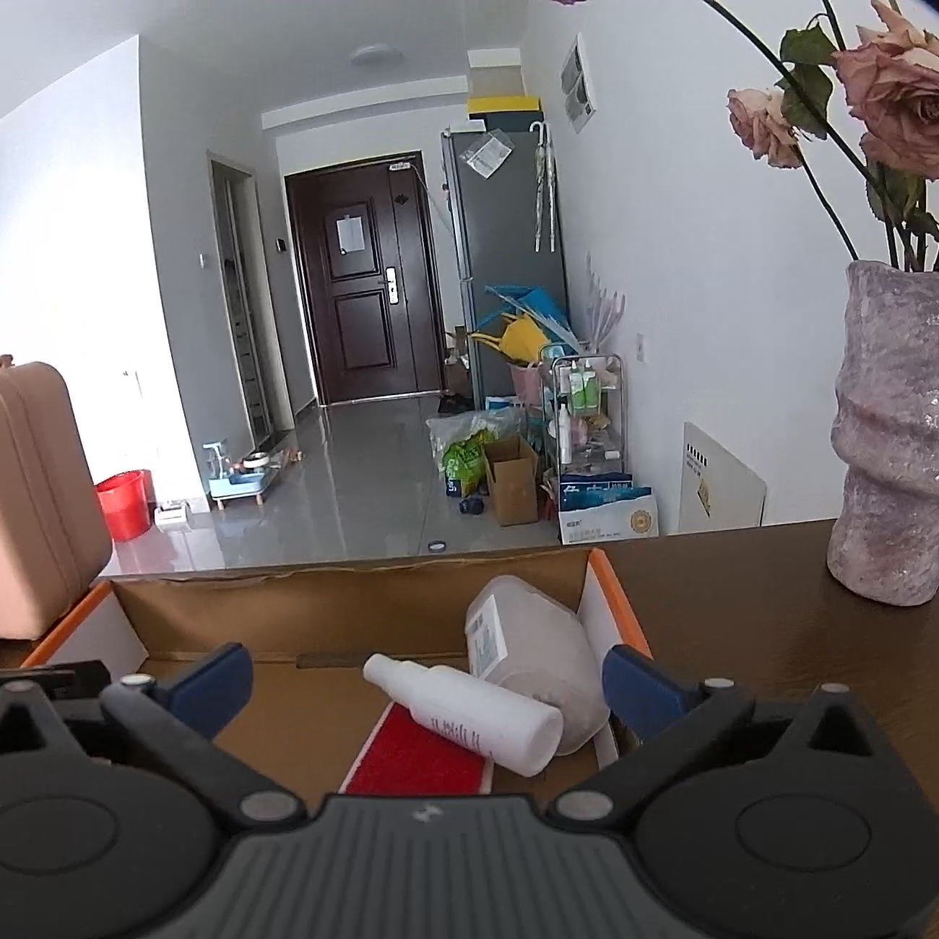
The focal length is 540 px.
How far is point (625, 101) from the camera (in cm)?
114.1
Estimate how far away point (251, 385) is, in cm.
340.8
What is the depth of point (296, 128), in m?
3.532
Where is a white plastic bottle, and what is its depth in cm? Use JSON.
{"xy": [493, 721], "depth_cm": 19.0}
